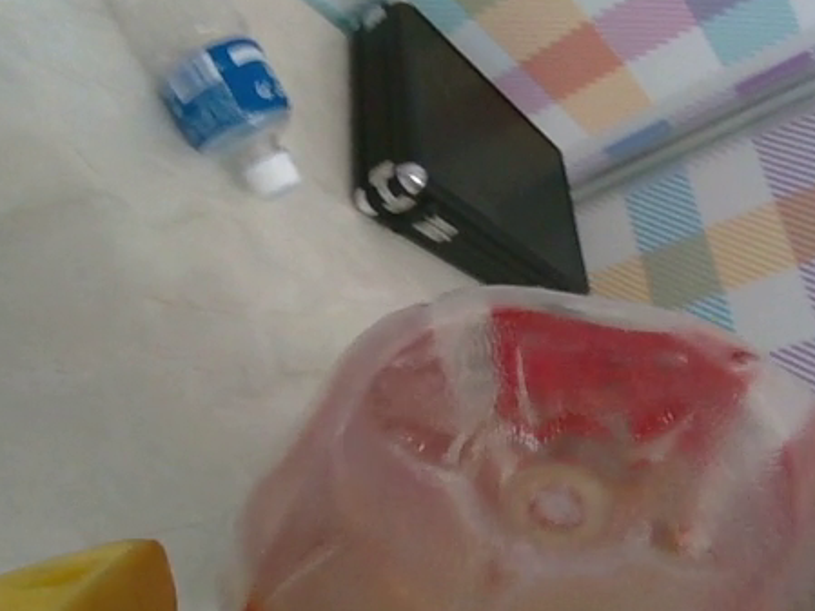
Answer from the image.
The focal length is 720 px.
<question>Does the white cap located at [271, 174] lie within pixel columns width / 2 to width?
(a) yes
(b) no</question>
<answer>(b)</answer>
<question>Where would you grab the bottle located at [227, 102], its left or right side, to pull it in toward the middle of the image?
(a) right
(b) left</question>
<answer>(a)</answer>
